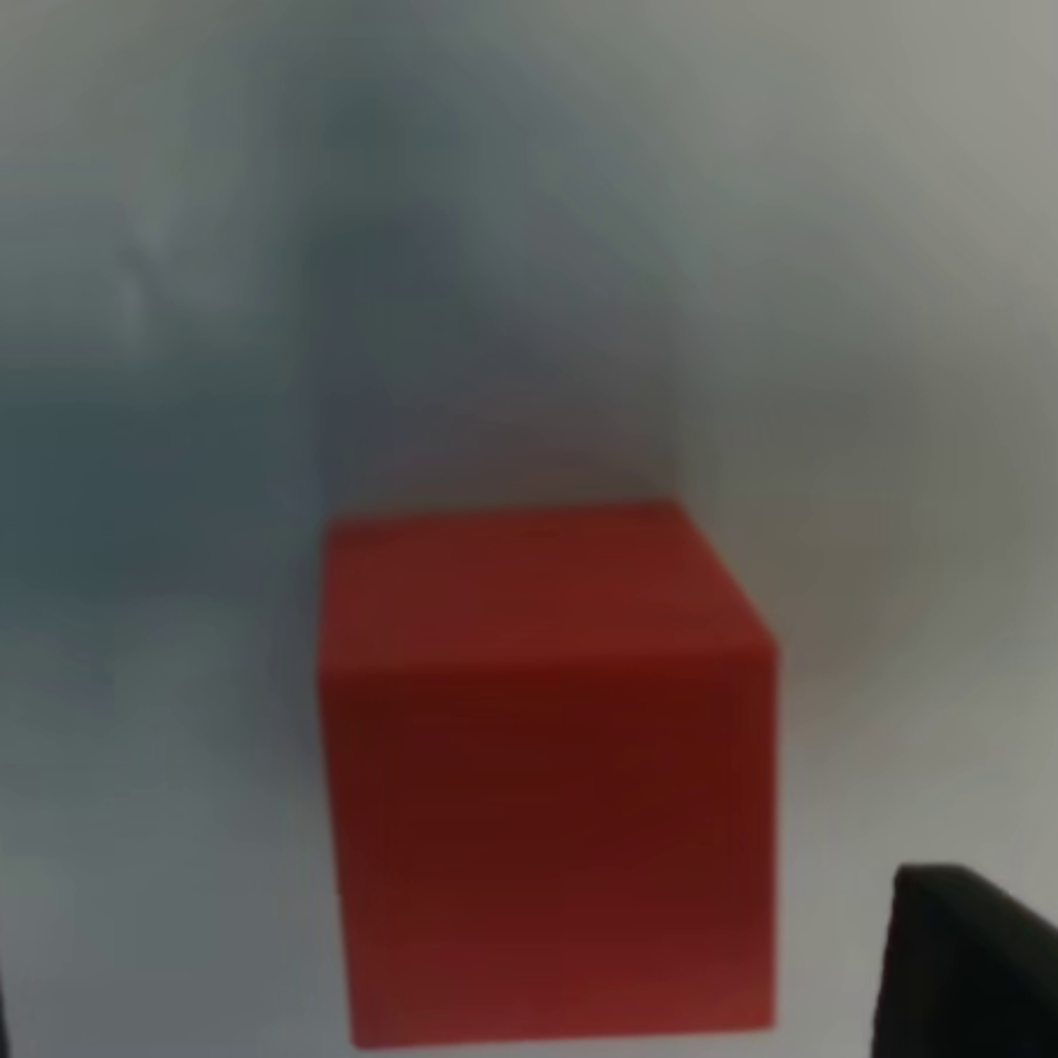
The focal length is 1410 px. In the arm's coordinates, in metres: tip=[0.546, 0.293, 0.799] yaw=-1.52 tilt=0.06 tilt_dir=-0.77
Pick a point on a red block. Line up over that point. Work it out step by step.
Red block: pixel (541, 770)
Spot straight below the gripper: (461, 889)
Error right in the image ≈ 0.007 m
Error up in the image ≈ 0.012 m
Image right, in the arm's axes = (cos(yaw), sin(yaw)) = (cos(-1.52), sin(-1.52)) = (0.051, -0.999)
Image up, in the arm's axes = (-sin(yaw), cos(yaw)) = (0.999, 0.051)
Move = error right * image right + error up * image up = 0.007 * (0.051, -0.999) + 0.012 * (0.999, 0.051) = (0.012, -0.006) m
Target = tip + move = (0.546, 0.293) + (0.012, -0.006) = (0.558, 0.287) m
Length of the move = sqrt(0.012^2 + (-0.006)^2) = 0.013 m
Already lined up (within 0.02 m)? 0.013 < 0.02, so yes
